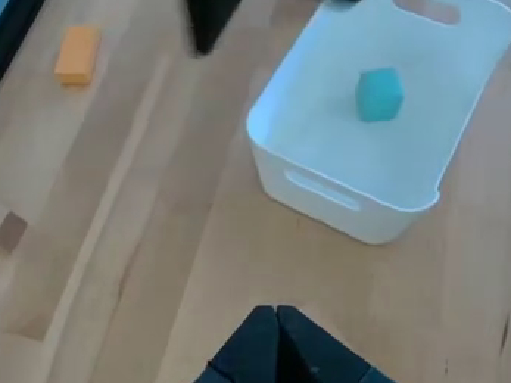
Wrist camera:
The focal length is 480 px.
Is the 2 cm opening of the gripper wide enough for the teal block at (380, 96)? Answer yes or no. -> no
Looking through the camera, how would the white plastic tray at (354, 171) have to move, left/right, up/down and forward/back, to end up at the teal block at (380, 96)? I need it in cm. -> 2.3 cm right, 6.4 cm up, 0.2 cm forward
